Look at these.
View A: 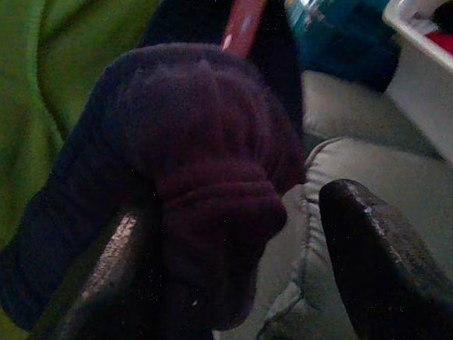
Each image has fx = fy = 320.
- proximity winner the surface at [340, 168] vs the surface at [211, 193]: surface at [211, 193]
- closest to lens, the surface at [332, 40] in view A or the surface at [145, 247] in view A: surface at [145, 247] in view A
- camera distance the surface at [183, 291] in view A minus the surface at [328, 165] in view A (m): -0.301
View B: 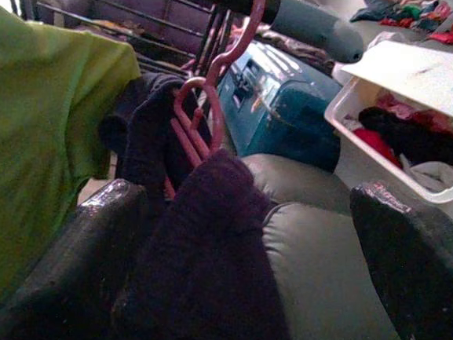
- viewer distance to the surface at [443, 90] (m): 0.449
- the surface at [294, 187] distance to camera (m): 0.542
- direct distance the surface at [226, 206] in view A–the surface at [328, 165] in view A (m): 0.328
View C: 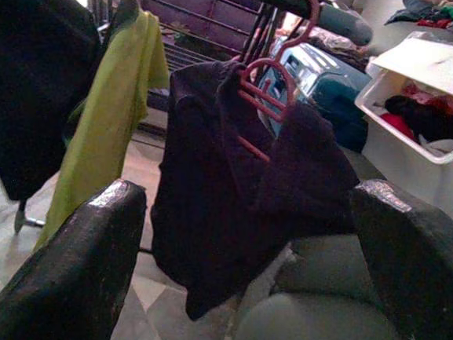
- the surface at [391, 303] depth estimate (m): 0.081
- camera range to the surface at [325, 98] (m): 0.803
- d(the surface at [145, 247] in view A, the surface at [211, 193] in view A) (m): 0.018
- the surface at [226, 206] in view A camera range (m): 0.069
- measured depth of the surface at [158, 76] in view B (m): 0.308
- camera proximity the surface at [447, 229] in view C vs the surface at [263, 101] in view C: surface at [447, 229] in view C
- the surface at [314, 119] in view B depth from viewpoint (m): 0.679
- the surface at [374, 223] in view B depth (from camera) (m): 0.086
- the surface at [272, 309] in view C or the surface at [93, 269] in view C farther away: surface at [272, 309] in view C
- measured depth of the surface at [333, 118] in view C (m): 0.805
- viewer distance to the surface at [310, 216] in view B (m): 0.481
